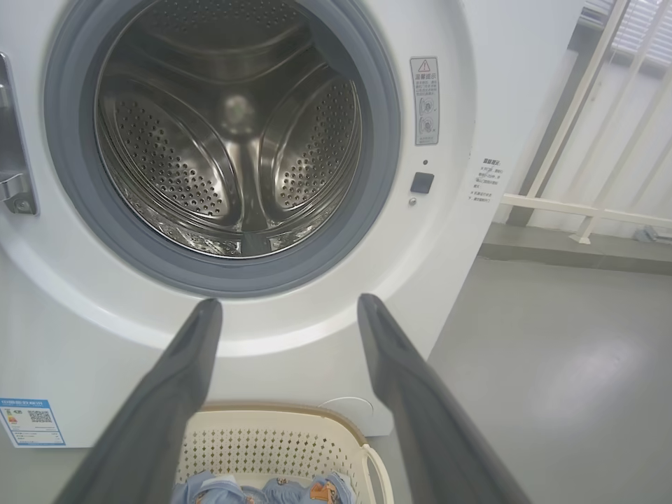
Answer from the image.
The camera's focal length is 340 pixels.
Compute the depth of pixel (192, 274) in camera coordinates. Answer in cm. Number only. Answer: 38.2
Compute the depth of pixel (477, 218) in camera coordinates. Answer in cm. Number only. Answer: 41.2
Compute the depth of pixel (251, 323) in camera coordinates. Answer in cm. Number only. Answer: 42.9
Compute the depth of pixel (126, 316) in camera coordinates. Answer in cm. Number only. Answer: 38.0
Compute the depth of pixel (642, 405) in camera coordinates. Answer in cm. Number only. Answer: 85.1
Compute the depth of pixel (239, 284) in camera coordinates. Answer in cm. Number only. Answer: 40.0
Distance between pixel (153, 294) and pixel (126, 316) please
Answer in cm. Number only. Answer: 4.4
